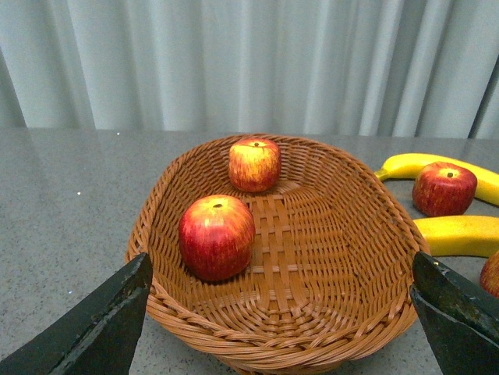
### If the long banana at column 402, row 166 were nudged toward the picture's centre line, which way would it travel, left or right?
Left.

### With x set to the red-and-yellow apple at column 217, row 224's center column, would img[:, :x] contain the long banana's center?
No.

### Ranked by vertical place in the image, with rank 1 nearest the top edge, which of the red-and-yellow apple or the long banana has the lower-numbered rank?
The long banana.

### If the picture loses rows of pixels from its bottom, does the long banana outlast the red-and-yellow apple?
Yes.

